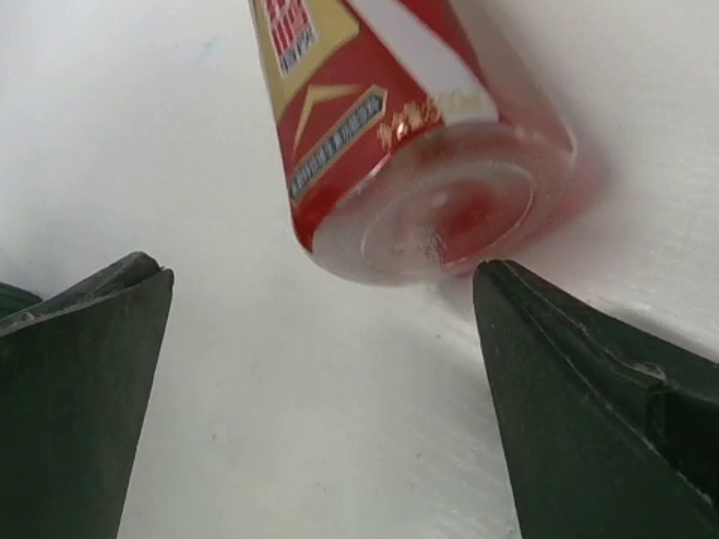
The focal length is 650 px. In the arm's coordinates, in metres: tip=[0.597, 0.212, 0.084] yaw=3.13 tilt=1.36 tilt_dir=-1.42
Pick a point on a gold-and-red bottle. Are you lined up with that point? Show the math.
Gold-and-red bottle: at (425, 176)
Going straight down, the gripper lands at: (452, 326)
Offset right in the picture ≈ 0.024 m (measured in the arm's xy plane; from this camera angle, the point appears left of the landing spot)
Offset up in the picture ≈ 0.021 m
Picture right, in the arm's axes = (cos(yaw), sin(yaw)) = (cos(3.13), sin(3.13)) = (-1.000, 0.012)
Picture up, in the arm's axes = (-sin(yaw), cos(yaw)) = (-0.012, -1.000)
Move = offset right × picture right + offset up × picture up = 0.024 × (-1.000, 0.012) + 0.021 × (-0.012, -1.000) = (-0.024, -0.021) m
New position = tip + move = (0.597, 0.212) + (-0.024, -0.021) = (0.573, 0.191) m
Length of the move = √((-0.024)² + (-0.021)²) = 0.032 m
Lined up (within 0.02 m)? 0.032 ≥ 0.02, so no
